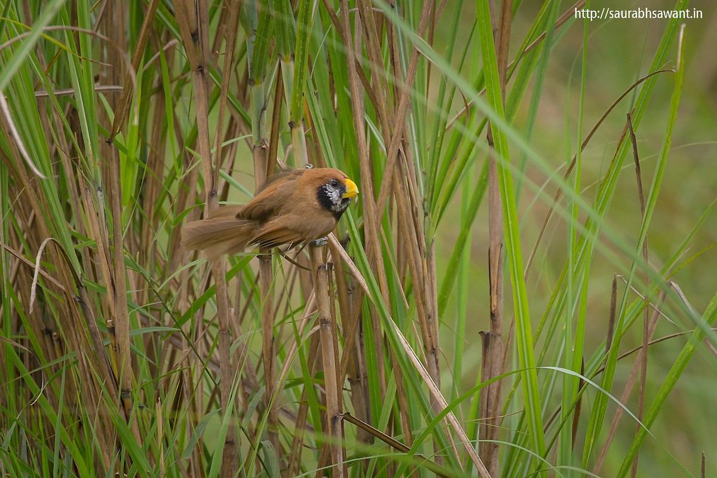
Input: Where along the depth axis is the brown bird, counting from the camera in inches? Round it. Number only.
Output: 34
Input: Where along the depth axis is the spot at pixel (429, 339), counting from the camera in inches? Round it. Number only.
Output: 34
Input: Where along the depth axis is the spot at pixel (19, 272), counting from the camera in inches? Round it. Number only.
Output: 37
